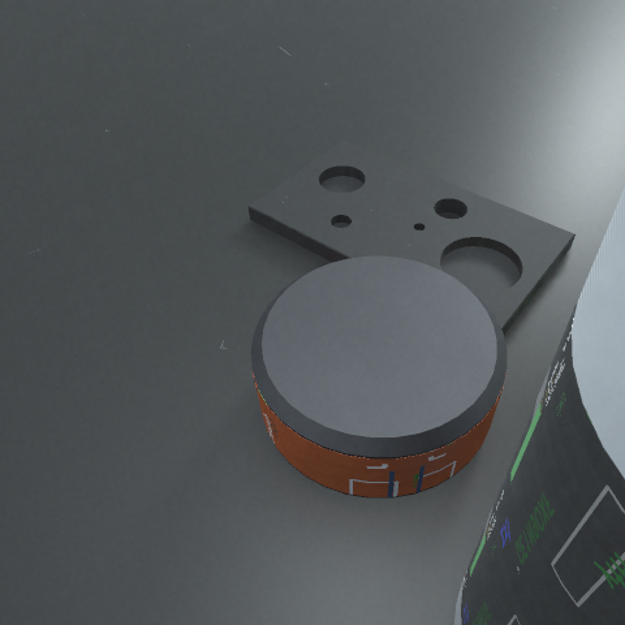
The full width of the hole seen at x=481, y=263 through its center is 1.4 in.
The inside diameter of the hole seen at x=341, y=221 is 0.4 in.
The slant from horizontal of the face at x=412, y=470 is 90°.
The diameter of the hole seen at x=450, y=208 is 0.6 in.
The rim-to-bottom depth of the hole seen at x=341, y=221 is 0.2 in.
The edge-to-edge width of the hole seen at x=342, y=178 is 0.9 in.
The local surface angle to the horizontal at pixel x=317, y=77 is 0°.
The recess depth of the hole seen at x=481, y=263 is 0.2 in.
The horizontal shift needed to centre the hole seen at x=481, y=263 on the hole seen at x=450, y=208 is 1.6 in.
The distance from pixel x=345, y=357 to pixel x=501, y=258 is 4.4 in.
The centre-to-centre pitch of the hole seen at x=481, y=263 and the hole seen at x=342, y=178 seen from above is 3.5 in.
